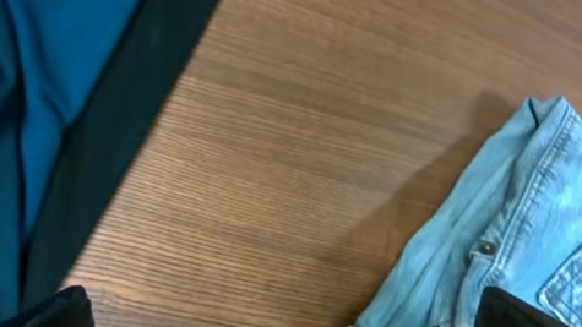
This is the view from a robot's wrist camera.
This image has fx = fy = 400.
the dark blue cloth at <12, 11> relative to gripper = Left 131 mm, up 56 mm, forward 131 mm
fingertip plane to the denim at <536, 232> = 119 mm
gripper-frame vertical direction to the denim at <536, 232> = Down
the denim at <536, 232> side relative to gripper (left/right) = Right
